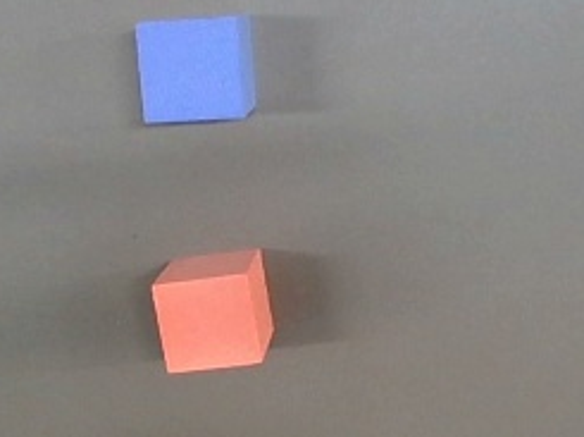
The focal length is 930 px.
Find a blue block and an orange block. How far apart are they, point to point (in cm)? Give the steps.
Blue block: at (194, 60), depth ≈ 54.7 cm
Orange block: at (208, 294), depth ≈ 57.4 cm
Offset across the image ≈ 14.1 cm
Depth offset = 57.4 - 54.7 = 2.7 cm
Straight-line distance = sqrt(offset across the image^2 + depth offset^2) = sqrt(14.1^2 + 2.7^2) = 14.4 cm
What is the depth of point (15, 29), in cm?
60.7
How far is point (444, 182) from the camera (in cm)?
61.9
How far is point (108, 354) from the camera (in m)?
0.66
